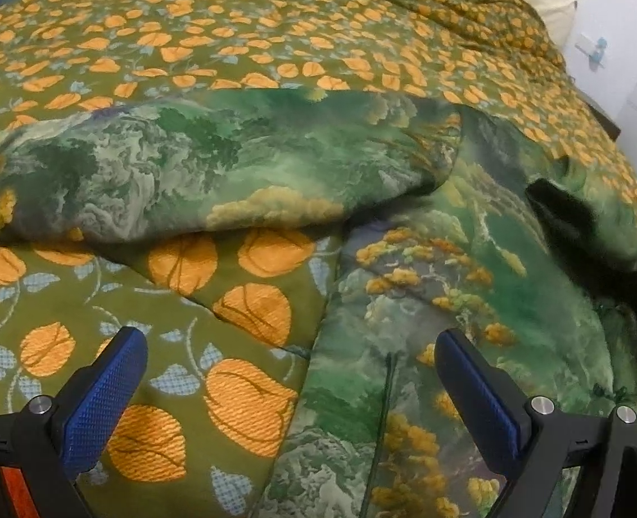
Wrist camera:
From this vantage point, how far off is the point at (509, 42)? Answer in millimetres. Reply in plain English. The point at (509, 42) is at a depth of 1079 mm.
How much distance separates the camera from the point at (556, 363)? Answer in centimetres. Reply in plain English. The distance from the camera to the point at (556, 363) is 20.8 cm.
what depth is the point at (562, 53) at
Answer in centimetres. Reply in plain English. The distance from the camera to the point at (562, 53) is 126.5 cm.
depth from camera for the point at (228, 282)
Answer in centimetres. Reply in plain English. The depth of the point at (228, 282) is 20.8 cm.
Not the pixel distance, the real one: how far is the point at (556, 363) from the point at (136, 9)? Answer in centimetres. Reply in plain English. From the point at (556, 363) to the point at (136, 9) it is 80.5 cm.
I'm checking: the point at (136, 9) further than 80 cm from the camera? no
